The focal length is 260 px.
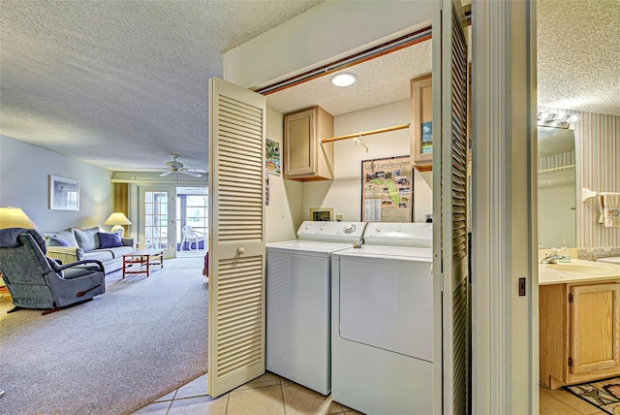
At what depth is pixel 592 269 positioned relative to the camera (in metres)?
2.05

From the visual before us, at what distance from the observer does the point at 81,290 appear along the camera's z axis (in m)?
3.58

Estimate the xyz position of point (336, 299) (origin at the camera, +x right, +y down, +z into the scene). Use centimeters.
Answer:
(17, 59, 169)

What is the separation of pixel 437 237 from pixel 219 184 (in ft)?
4.49

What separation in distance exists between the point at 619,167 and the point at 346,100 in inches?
96.0

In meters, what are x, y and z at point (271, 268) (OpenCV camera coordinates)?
(-0.29, 0.46, 2.03)

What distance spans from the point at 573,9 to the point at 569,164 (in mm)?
1411

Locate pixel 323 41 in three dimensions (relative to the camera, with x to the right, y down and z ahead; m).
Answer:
(0.08, -1.01, 1.61)

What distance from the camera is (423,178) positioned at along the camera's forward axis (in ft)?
7.13

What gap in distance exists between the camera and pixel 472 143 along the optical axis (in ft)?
3.04

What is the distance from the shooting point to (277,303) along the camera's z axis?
199 cm

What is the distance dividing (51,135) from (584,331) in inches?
269

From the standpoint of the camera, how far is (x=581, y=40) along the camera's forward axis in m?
1.57

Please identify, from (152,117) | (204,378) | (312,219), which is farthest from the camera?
(152,117)

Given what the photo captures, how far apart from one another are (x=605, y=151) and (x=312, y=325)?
2.90 m

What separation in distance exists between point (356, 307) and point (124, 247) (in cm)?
641

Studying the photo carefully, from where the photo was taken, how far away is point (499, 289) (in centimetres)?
88

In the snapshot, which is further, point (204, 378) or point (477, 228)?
point (204, 378)

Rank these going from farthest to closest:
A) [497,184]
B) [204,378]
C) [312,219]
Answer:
[312,219], [204,378], [497,184]

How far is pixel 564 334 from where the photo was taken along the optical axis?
1863 millimetres

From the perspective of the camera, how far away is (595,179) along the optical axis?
2.28 metres

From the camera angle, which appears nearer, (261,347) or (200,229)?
(261,347)

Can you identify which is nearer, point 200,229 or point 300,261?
point 300,261
